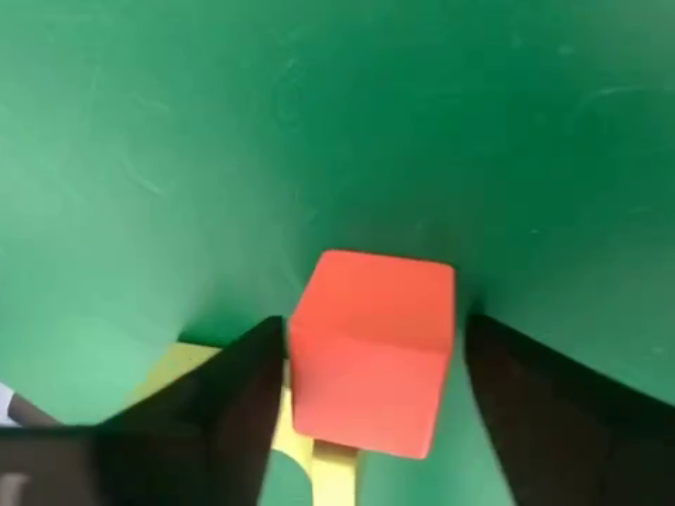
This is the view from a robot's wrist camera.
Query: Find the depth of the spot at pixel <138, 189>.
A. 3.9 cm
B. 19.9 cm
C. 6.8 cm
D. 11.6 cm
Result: D
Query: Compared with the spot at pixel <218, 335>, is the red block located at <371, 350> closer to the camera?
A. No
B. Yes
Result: B
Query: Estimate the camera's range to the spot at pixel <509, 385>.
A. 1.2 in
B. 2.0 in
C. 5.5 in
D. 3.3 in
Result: D
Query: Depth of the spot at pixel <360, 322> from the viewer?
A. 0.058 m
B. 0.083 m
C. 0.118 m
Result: B
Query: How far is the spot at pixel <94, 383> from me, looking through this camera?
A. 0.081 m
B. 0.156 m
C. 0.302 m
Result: B
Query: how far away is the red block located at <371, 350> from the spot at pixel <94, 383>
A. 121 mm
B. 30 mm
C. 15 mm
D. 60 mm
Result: A
